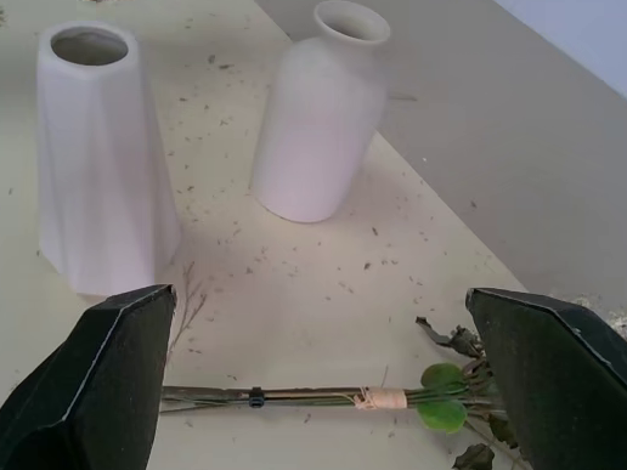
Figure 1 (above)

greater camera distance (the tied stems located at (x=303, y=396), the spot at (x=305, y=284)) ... The spot at (x=305, y=284)
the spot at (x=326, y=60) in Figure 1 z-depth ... 11in
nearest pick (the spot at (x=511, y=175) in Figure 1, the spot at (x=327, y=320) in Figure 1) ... The spot at (x=327, y=320) in Figure 1
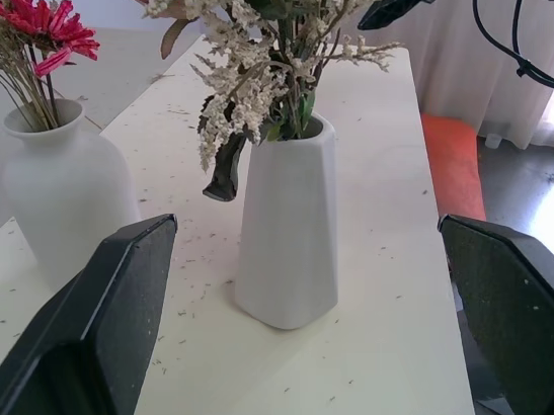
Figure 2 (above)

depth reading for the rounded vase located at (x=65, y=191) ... 9in
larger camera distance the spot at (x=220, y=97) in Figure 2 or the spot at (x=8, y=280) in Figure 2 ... The spot at (x=8, y=280) in Figure 2
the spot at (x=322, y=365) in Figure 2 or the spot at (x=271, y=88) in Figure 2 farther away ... The spot at (x=322, y=365) in Figure 2
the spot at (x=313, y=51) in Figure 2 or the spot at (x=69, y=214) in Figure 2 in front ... The spot at (x=313, y=51) in Figure 2
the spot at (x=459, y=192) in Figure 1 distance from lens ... 17in
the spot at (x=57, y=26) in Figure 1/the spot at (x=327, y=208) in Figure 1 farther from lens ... The spot at (x=327, y=208) in Figure 1
